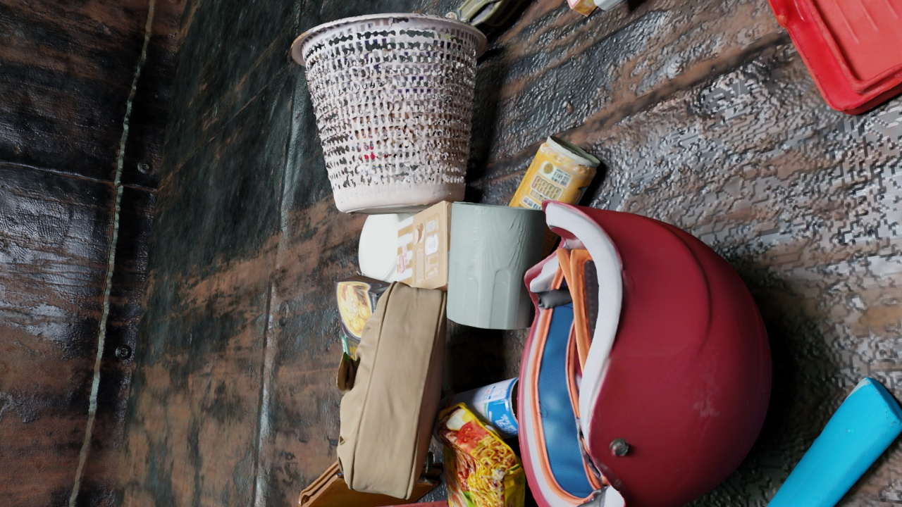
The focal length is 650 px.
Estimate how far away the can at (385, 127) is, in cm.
90.8
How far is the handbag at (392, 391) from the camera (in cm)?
64.0
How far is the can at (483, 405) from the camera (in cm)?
64.3
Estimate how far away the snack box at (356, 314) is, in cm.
83.8
